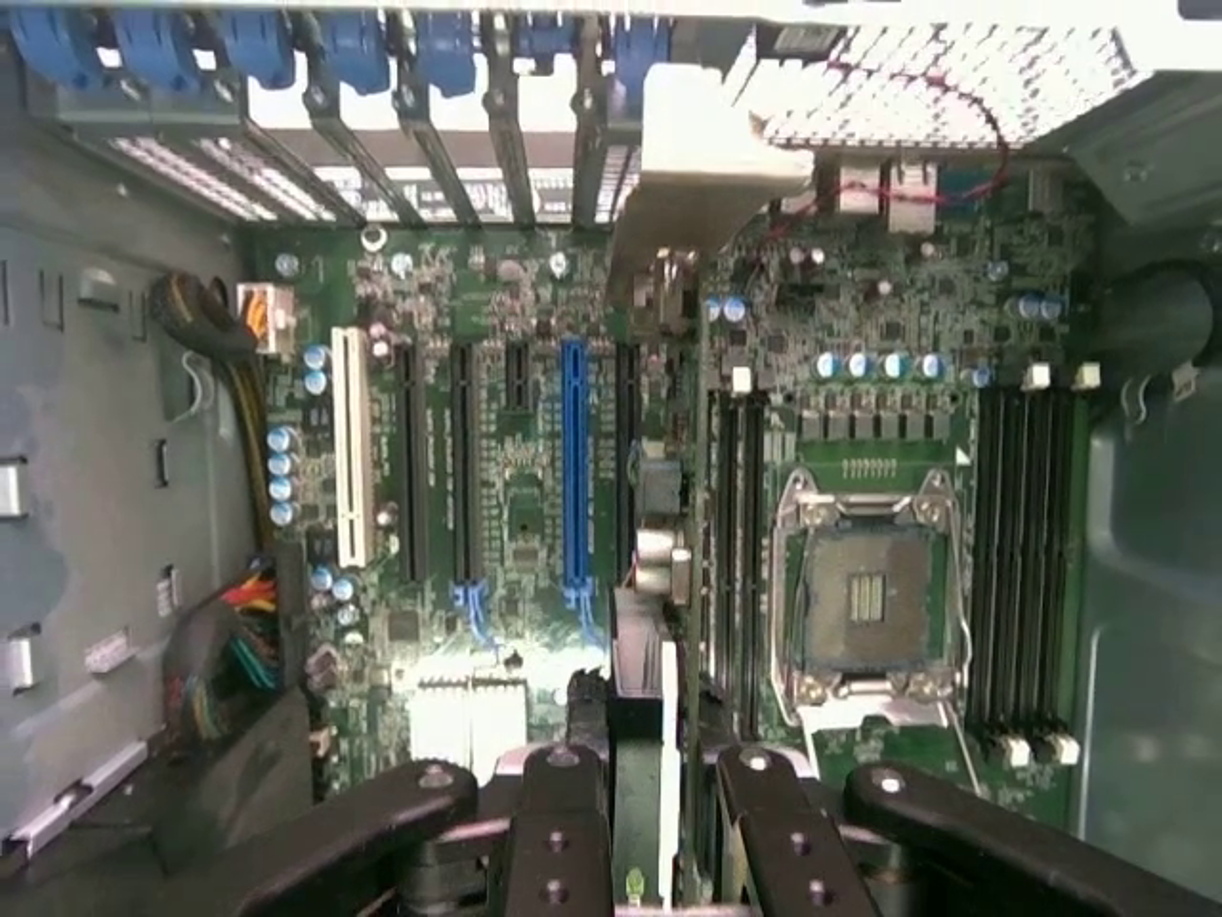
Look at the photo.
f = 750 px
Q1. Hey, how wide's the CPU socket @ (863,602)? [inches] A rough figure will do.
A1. 3 inches.

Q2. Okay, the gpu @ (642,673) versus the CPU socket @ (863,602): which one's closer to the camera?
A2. The gpu.

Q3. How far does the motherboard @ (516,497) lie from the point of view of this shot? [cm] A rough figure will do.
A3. 29 centimeters.

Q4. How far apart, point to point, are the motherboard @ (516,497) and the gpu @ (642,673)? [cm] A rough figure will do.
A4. 16 centimeters.

